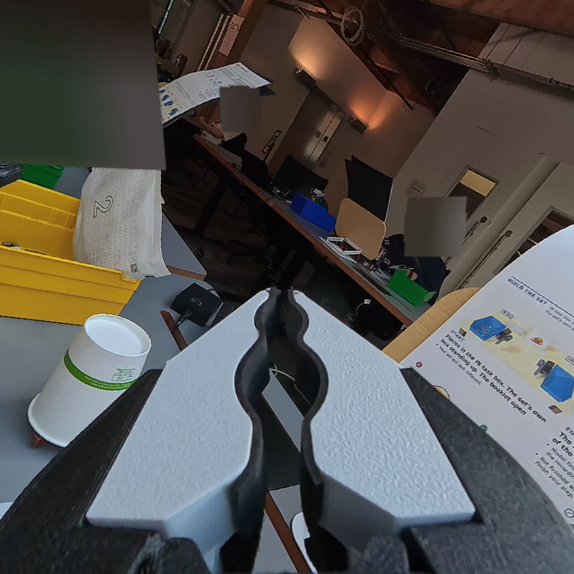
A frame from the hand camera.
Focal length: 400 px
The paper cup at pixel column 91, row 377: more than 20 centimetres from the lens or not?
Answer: yes
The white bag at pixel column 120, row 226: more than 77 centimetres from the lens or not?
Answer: no
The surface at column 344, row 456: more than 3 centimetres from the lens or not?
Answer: yes
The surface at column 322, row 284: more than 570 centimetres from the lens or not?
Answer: no
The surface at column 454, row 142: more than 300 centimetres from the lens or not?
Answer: yes
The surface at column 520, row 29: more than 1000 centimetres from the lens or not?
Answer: no
